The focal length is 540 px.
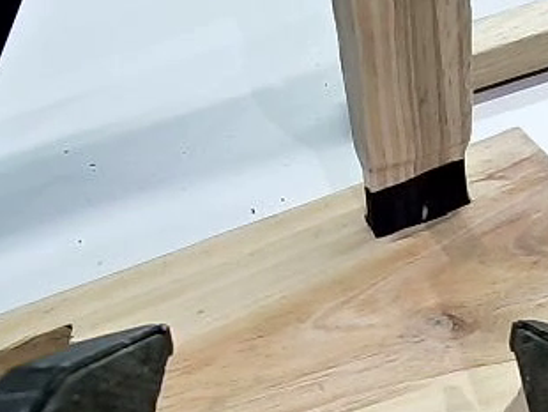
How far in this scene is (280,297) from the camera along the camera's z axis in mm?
164

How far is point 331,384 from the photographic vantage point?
13.4 cm

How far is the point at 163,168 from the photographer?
0.963 ft

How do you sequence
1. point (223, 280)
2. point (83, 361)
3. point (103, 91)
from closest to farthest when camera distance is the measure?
point (83, 361)
point (223, 280)
point (103, 91)

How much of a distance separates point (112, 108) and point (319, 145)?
0.155m

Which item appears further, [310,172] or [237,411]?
[310,172]

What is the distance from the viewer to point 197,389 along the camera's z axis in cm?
14.4

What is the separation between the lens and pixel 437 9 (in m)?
0.146

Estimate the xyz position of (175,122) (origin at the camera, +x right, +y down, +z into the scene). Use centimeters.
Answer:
(-5.5, -4.6, 32.8)

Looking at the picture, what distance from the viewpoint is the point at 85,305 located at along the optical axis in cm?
18.7

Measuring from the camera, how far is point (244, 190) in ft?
0.853

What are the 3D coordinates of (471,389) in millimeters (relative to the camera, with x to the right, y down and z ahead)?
(48, 44, 121)

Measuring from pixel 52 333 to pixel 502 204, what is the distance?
0.507 feet

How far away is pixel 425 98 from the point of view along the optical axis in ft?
0.511

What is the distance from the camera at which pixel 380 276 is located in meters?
0.161

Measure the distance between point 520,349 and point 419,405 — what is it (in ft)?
0.136

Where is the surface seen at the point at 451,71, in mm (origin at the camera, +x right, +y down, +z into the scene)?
(49, -36, 153)

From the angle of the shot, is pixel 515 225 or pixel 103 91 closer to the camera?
pixel 515 225

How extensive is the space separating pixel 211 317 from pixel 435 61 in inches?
3.85

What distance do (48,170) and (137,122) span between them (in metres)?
0.057

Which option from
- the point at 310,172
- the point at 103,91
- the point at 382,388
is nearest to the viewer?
the point at 382,388

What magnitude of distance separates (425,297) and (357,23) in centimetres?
7.4

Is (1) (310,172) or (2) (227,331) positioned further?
(1) (310,172)
